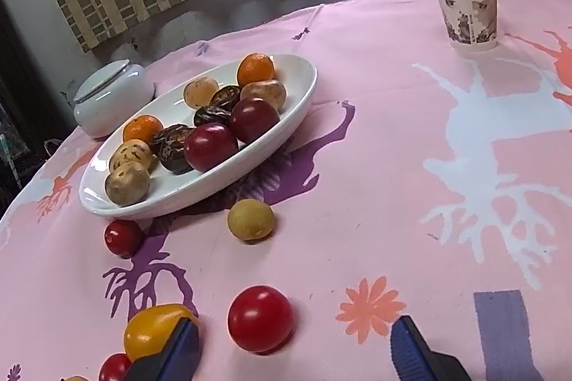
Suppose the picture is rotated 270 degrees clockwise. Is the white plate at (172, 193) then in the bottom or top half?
Bottom.

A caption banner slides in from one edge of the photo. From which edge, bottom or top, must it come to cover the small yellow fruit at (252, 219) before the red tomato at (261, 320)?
Top.

